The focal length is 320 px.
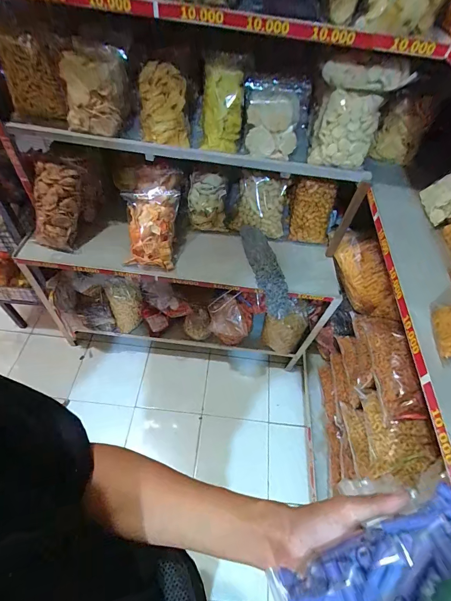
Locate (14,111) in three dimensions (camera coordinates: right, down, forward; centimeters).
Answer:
(-62.5, -56.1, 93.7)

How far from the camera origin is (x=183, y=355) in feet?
5.027

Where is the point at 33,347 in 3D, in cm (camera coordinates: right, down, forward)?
(-91.9, 22.4, 151.1)

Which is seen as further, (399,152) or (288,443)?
(288,443)

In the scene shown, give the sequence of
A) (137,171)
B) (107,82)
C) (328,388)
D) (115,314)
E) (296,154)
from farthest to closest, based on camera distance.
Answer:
(115,314) > (328,388) > (137,171) > (296,154) > (107,82)

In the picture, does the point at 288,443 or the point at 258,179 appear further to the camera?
the point at 288,443

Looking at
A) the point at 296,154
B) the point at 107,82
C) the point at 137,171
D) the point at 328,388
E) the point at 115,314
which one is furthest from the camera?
the point at 115,314

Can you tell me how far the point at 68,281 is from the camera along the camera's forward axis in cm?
123.6

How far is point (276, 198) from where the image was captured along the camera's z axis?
43.14 inches

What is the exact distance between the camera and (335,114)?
0.848m

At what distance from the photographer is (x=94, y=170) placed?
106.2 centimetres

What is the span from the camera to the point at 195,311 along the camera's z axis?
1.390m

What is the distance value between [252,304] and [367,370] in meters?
0.509

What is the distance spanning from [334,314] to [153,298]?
0.706 meters

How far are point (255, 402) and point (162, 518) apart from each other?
3.820 feet

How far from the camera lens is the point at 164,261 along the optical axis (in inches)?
41.81

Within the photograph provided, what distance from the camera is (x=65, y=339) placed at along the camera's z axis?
1.518 metres

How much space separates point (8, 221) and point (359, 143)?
1111 millimetres

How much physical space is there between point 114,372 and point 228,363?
0.541 meters

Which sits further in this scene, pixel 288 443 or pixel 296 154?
pixel 288 443

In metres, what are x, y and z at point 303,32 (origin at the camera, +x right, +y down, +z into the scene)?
(0.170, -0.585, 0.688)

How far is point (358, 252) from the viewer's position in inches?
44.04

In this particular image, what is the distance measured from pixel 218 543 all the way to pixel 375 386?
0.745m
